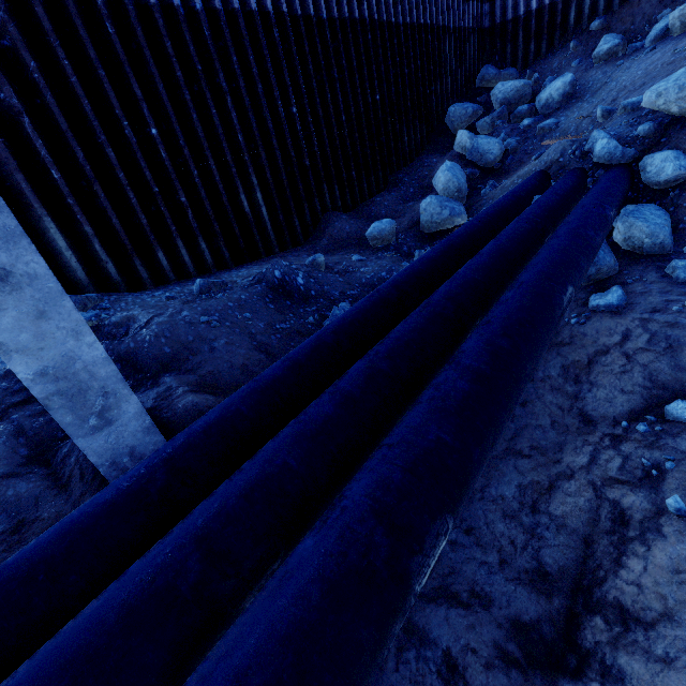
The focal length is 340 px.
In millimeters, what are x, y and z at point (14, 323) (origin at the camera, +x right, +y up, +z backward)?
(-2550, 154, -2662)

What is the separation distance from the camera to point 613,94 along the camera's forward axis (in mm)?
10469

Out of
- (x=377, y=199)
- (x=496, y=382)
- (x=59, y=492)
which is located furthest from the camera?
(x=377, y=199)

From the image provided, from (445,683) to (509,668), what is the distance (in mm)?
578

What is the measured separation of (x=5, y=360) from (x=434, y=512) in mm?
3334

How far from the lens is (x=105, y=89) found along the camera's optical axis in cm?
626

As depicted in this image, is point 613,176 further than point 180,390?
Yes

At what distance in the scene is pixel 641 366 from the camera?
434 centimetres

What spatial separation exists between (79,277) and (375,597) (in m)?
7.45

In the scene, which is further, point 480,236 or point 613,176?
point 613,176

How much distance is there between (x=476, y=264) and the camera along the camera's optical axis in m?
4.61

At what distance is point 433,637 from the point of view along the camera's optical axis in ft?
9.69

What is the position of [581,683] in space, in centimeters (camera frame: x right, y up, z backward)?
(194, -277, -279)

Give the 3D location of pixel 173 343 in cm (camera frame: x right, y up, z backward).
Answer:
(-252, -1, -509)

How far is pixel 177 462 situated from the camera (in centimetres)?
267

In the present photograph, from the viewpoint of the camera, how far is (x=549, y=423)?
4430mm

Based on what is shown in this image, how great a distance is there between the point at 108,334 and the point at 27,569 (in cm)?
398

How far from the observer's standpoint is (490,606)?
3.20 m

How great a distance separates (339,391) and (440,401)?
0.84 m

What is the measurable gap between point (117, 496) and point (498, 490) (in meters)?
3.81

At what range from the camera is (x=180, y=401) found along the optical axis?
414cm

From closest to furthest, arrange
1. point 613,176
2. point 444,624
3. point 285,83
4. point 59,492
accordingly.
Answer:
point 444,624, point 59,492, point 613,176, point 285,83

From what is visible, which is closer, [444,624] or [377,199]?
[444,624]
